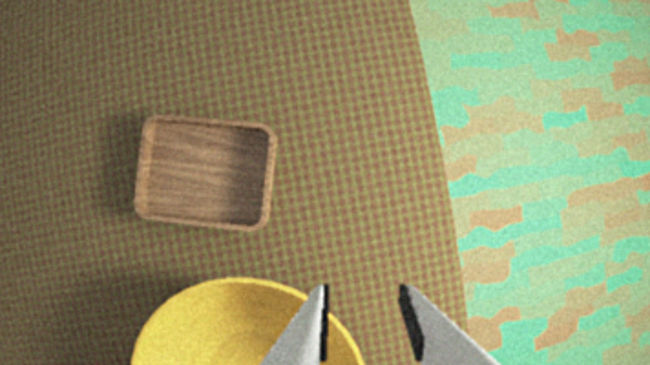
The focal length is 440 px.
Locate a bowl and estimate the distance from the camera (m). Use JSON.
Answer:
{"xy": [223, 353], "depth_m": 0.364}

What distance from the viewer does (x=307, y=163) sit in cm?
37.6

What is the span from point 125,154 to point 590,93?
1116 millimetres

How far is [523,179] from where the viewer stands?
3.287 ft

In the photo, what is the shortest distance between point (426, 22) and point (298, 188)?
2.587 ft

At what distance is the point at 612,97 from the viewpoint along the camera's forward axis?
1021mm

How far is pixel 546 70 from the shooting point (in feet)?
3.33

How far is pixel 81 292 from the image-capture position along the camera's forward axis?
36.4 cm

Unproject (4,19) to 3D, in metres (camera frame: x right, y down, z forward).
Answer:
(-0.345, -0.178, 0.370)

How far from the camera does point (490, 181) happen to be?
1.00m

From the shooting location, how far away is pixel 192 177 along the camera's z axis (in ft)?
1.21

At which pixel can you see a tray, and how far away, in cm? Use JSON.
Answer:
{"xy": [205, 172], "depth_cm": 37.0}

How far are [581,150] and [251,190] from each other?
970 mm

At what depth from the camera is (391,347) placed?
37.4 cm

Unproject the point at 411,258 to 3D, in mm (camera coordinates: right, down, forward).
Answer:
(75, 66, 377)
